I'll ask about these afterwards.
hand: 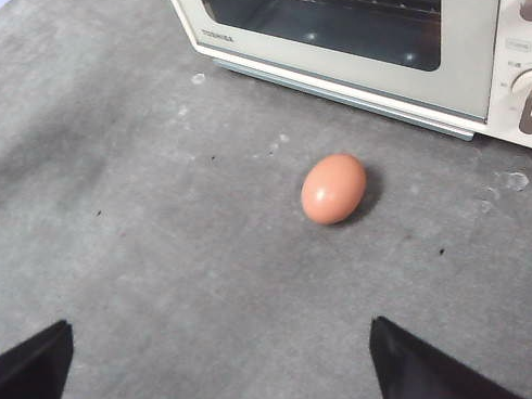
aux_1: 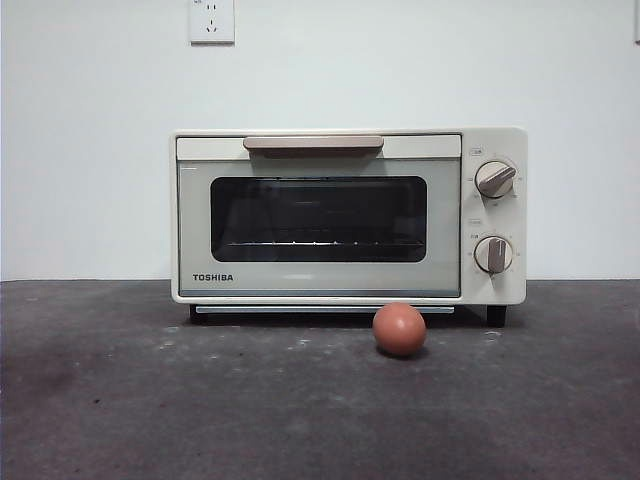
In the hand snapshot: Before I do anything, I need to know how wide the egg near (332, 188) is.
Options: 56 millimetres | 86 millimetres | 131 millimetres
56 millimetres

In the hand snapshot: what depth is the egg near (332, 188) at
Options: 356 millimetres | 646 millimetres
356 millimetres

